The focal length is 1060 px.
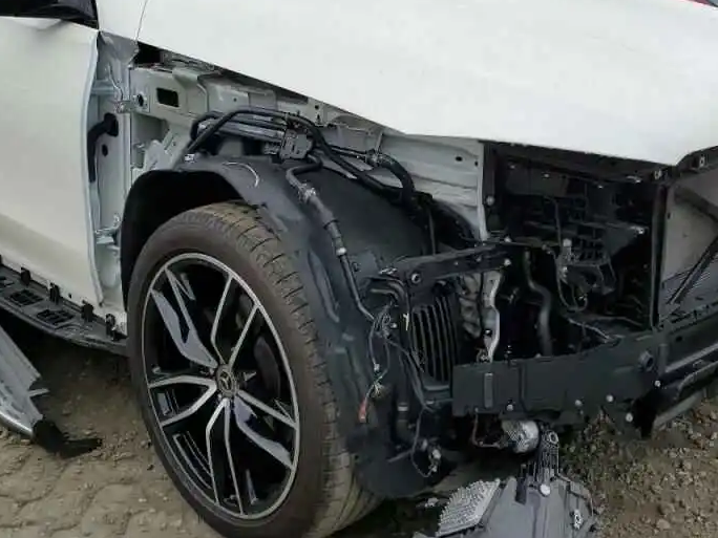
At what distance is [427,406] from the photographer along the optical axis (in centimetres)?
252

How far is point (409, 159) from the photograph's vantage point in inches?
104

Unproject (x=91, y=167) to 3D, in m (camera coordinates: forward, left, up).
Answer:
(3.15, 0.80, 0.31)

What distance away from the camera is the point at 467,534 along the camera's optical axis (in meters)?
2.43

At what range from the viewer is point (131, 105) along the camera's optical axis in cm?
307

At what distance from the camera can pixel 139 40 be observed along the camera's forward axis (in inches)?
116

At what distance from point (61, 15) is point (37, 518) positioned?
58.8 inches

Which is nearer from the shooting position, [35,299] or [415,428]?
[415,428]

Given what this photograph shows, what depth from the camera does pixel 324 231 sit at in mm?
2568

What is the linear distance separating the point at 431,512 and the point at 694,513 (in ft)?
2.55

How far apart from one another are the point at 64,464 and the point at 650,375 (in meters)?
1.89

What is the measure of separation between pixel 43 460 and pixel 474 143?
185 cm

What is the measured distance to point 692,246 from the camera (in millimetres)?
2743

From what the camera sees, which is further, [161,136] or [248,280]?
[161,136]

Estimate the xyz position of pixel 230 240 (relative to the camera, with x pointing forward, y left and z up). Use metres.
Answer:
(2.67, 0.32, 0.07)

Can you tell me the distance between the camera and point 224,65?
107 inches

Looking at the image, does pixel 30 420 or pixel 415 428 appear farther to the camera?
pixel 30 420

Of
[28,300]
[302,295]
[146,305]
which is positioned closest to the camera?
[302,295]

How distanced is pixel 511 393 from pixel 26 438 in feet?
5.92

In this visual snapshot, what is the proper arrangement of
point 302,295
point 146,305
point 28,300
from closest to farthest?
point 302,295, point 146,305, point 28,300

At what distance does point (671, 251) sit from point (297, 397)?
1.00 metres

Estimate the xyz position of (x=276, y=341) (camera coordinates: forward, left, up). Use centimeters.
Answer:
(262, 20, -18)

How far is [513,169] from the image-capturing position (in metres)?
2.54
